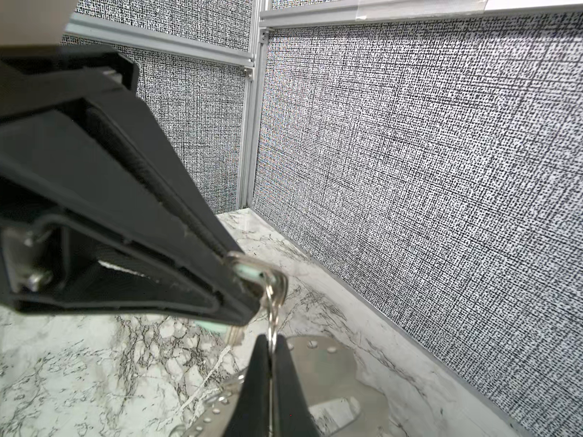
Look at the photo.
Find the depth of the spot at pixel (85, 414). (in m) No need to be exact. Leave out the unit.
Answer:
0.27
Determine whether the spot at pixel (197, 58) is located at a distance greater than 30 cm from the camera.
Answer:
Yes
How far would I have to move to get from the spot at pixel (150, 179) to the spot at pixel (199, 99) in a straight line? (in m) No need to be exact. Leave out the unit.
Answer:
0.63
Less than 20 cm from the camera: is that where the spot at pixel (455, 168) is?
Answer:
No
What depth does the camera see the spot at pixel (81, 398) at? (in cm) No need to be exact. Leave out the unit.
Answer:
28
